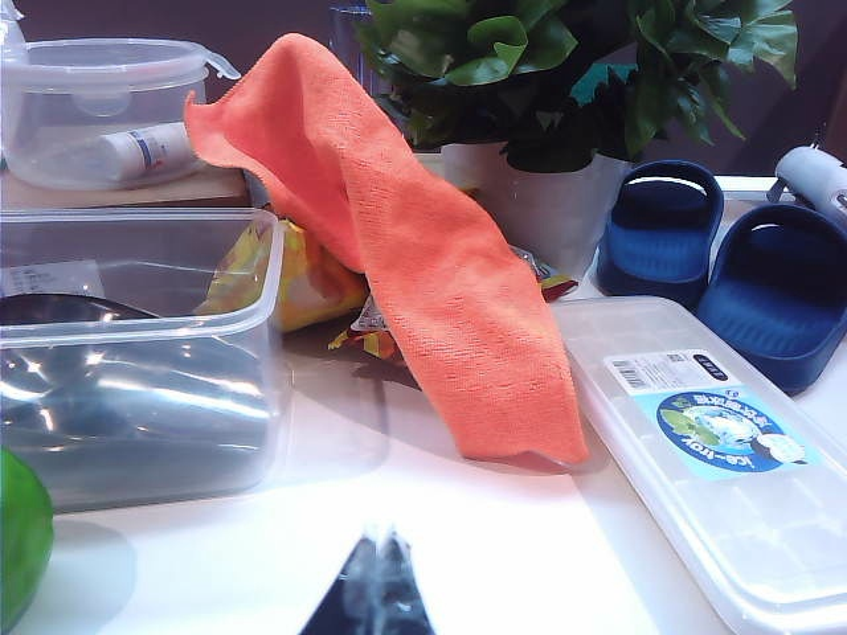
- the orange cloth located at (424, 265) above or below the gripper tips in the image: above
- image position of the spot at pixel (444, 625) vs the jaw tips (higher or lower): lower
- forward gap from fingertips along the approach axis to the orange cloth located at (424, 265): 23.8 cm
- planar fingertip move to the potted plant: 7.5 cm right / 1.5 cm up
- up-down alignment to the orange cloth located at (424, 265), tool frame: 6.9 cm down
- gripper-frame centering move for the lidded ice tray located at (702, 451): 13.7 cm right / 12.8 cm down
